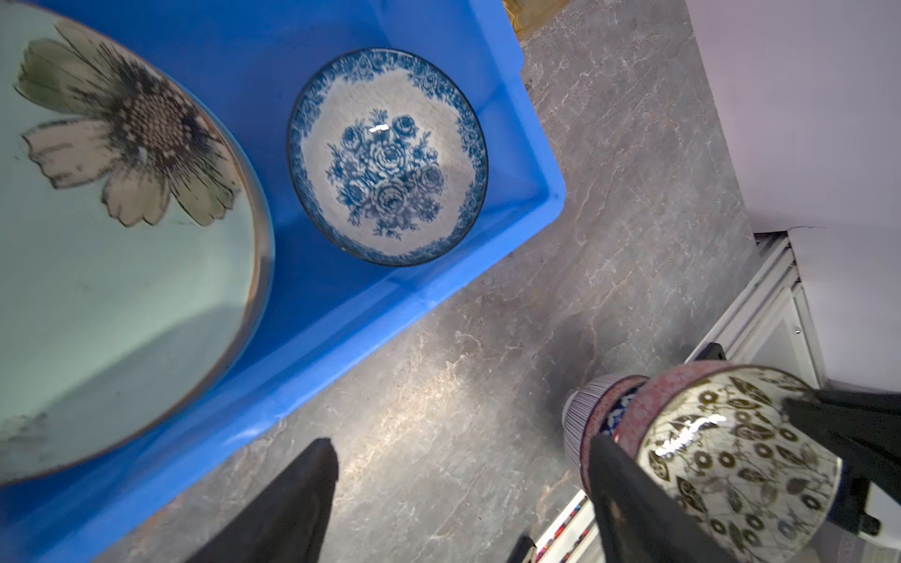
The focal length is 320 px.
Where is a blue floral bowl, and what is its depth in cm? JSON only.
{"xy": [387, 156], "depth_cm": 22.3}
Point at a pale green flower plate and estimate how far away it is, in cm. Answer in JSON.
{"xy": [122, 244], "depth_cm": 16.3}
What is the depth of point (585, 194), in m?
0.32
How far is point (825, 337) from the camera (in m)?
0.52
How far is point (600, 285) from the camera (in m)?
0.34
